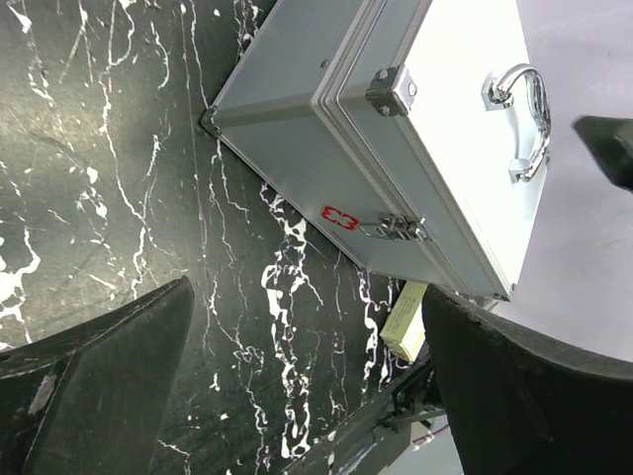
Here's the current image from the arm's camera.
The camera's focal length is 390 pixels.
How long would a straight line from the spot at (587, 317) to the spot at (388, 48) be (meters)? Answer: 0.715 meters
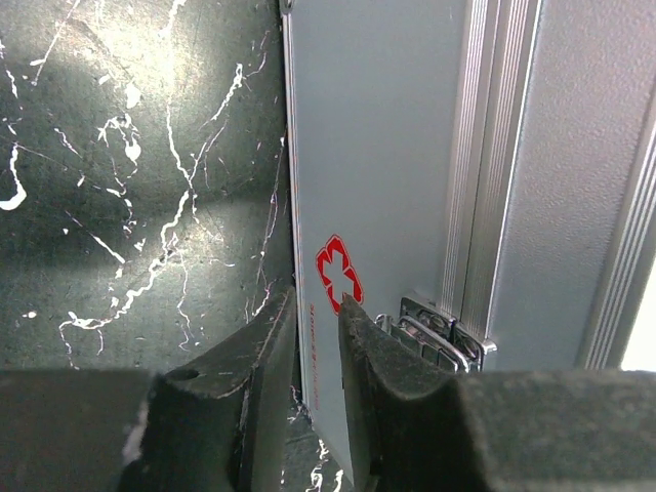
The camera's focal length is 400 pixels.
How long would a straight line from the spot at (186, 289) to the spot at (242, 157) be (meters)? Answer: 0.071 meters
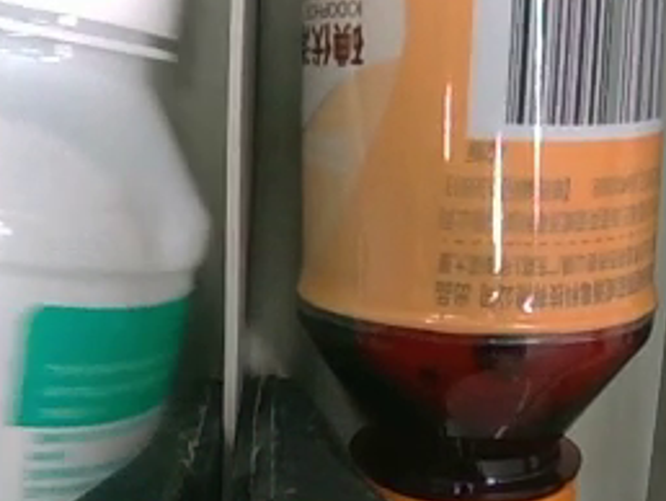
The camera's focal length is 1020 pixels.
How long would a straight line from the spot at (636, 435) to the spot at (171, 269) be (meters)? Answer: 0.089 meters
